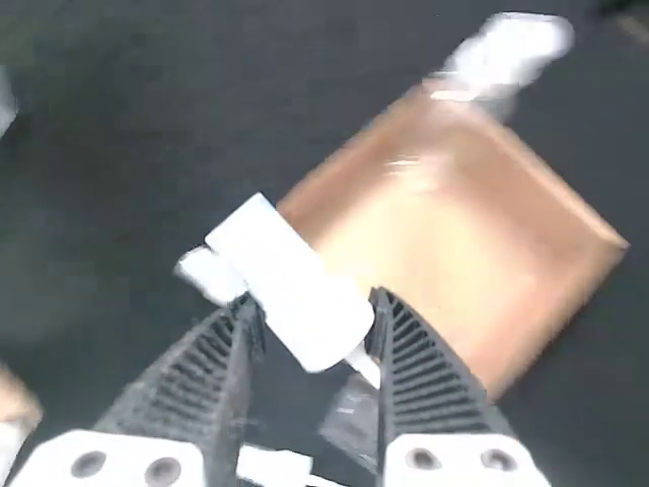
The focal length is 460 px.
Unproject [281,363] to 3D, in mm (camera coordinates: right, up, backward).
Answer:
(-23, -78, -283)

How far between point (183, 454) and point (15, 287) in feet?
0.863

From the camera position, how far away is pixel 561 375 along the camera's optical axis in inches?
11.64

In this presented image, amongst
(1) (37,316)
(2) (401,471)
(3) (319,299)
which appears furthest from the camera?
(1) (37,316)

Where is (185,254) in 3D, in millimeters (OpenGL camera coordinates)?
(-86, -11, -296)

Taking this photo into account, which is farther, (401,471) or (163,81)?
(163,81)

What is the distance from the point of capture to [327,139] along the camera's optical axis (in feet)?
1.064

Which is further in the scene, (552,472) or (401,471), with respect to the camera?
(552,472)

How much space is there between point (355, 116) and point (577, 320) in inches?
8.07

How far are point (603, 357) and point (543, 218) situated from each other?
0.103 m

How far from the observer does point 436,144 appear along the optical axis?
326mm

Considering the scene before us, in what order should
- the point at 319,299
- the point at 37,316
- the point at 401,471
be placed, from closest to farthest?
the point at 401,471, the point at 319,299, the point at 37,316

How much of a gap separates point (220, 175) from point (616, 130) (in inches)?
11.80

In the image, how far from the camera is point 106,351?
27.7cm

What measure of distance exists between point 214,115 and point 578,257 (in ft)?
0.837

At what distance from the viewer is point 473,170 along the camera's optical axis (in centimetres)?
30.9

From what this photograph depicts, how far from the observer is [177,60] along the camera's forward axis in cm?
33.2

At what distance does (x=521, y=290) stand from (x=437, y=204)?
0.261ft

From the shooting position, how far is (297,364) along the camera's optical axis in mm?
284

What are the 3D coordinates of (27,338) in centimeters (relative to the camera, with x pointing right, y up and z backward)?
(-17.3, -6.0, -27.5)

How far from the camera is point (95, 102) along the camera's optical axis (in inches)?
12.54

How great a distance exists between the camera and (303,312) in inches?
4.63

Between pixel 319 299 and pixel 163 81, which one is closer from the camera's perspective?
pixel 319 299
